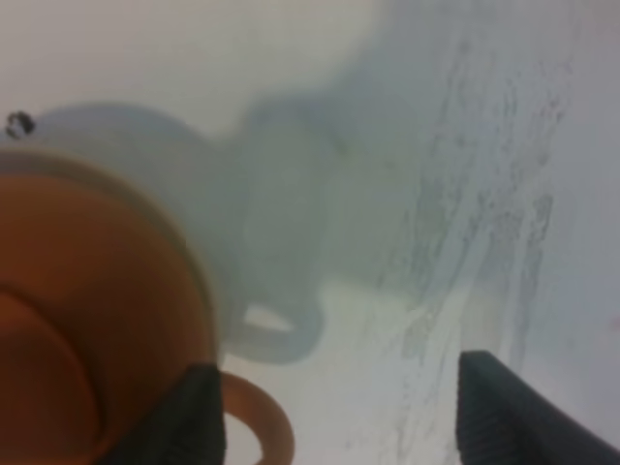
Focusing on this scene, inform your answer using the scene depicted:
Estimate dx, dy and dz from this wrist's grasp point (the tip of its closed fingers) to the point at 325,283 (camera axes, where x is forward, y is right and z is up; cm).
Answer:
(6.5, 0.2, 1.4)

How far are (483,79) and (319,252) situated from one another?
74 millimetres

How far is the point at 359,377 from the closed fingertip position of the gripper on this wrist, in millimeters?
74

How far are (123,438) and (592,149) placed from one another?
0.546 feet

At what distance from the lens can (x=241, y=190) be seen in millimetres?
179

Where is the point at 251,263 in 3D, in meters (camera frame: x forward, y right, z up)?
(0.182, -0.019, -0.009)

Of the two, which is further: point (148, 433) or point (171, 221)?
point (171, 221)

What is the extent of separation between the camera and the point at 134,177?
0.174 meters

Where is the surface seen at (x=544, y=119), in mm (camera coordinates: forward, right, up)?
(188, 74, 36)

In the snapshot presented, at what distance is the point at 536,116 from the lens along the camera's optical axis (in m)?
0.188

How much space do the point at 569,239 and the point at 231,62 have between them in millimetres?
121

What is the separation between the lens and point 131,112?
0.565 ft

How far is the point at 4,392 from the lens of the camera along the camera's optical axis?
0.114 m

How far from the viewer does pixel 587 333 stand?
0.653ft

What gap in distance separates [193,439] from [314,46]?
0.122 m

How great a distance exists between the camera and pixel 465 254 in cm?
19.0

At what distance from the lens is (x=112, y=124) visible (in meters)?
0.172

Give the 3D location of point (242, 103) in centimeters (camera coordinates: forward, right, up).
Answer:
(17.6, -2.1, 3.9)

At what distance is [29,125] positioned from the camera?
0.169m

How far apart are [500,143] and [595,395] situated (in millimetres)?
92

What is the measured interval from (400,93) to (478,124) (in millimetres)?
27

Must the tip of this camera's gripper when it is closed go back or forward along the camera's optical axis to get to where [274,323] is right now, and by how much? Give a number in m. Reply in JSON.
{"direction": "forward", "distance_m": 0.065}

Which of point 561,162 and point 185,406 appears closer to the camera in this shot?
point 185,406

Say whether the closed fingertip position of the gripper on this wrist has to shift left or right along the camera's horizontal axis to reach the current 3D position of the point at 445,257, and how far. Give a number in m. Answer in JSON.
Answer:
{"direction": "right", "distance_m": 0.040}
